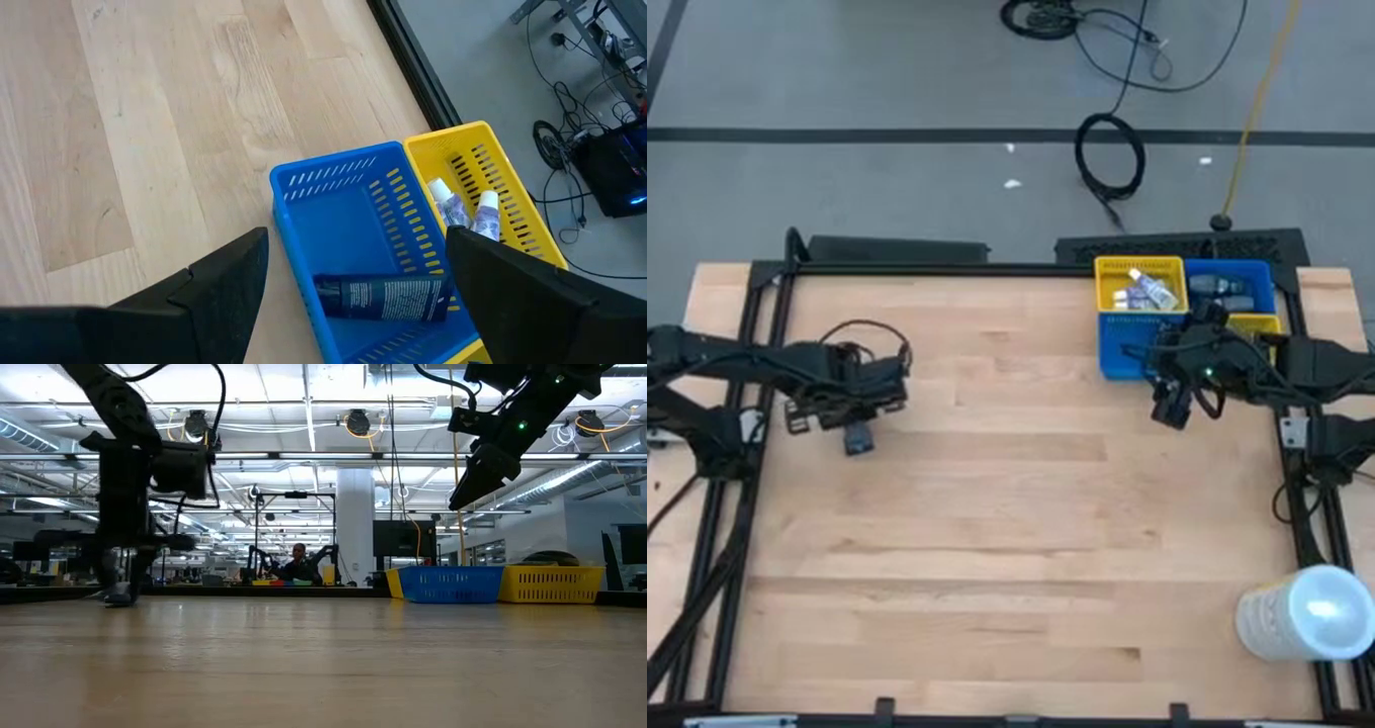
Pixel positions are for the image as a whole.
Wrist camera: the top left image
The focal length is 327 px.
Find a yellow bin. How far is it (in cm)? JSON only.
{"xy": [505, 182], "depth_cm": 30.0}
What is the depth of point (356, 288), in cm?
22.1
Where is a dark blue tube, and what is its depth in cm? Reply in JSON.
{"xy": [384, 296], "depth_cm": 22.2}
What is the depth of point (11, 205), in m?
0.196
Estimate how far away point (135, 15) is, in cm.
27.3
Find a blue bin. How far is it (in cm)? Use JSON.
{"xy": [348, 233], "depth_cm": 27.2}
